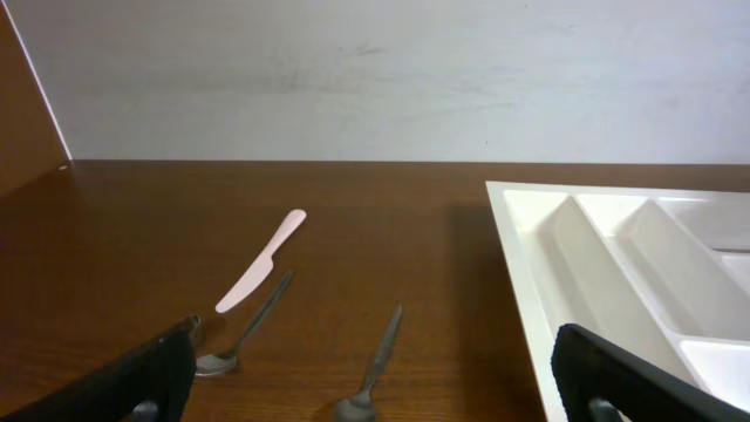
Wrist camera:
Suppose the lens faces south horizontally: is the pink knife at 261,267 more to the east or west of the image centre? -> east
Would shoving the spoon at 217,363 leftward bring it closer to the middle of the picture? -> no
